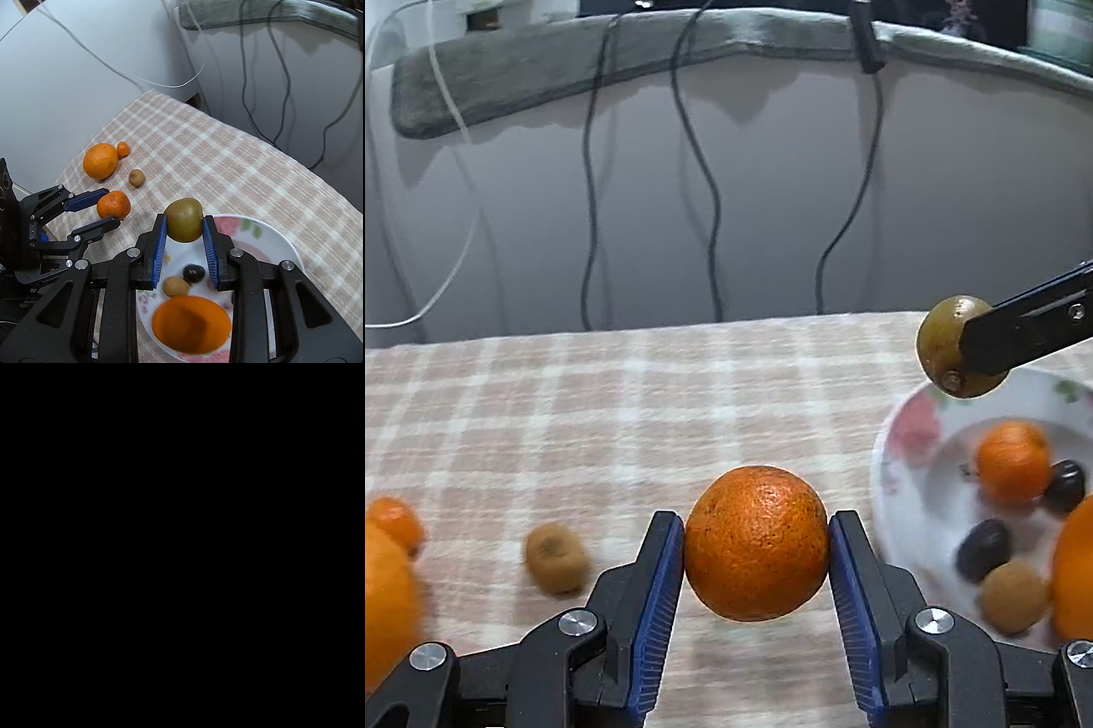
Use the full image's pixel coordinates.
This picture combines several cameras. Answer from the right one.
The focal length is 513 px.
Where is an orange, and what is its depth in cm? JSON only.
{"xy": [758, 544], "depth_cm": 10.8}
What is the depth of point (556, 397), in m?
0.265
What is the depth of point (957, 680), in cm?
6.3
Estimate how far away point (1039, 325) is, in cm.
12.7
